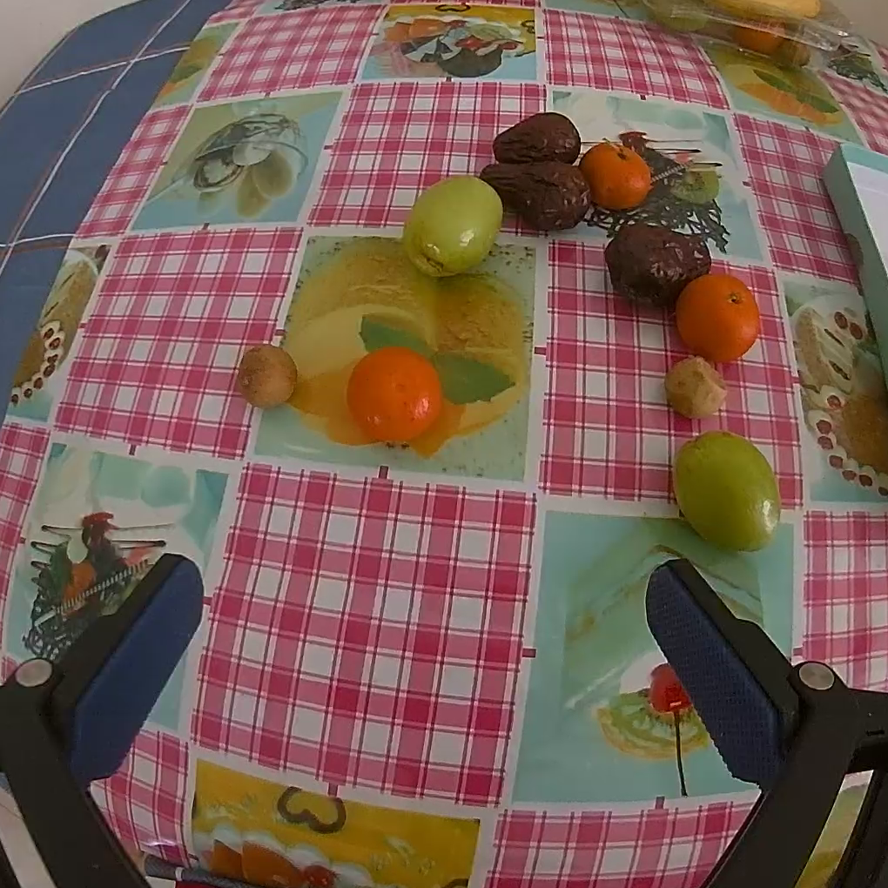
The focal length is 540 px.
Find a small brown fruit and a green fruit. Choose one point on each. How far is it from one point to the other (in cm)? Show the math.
Small brown fruit: pixel (268, 376), depth ≈ 21.0 cm
Green fruit: pixel (723, 479), depth ≈ 16.8 cm
Gap in the image plane ≈ 17.3 cm
Depth gap = 21.0 - 16.8 = 4.2 cm
Distance = √(gap in the image plane² + depth gap²) = √(17.3² + 4.2²) = 17.8 cm
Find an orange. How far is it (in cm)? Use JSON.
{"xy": [717, 313], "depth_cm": 19.2}
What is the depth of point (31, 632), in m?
0.19
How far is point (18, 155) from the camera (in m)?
0.35
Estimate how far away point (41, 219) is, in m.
0.30
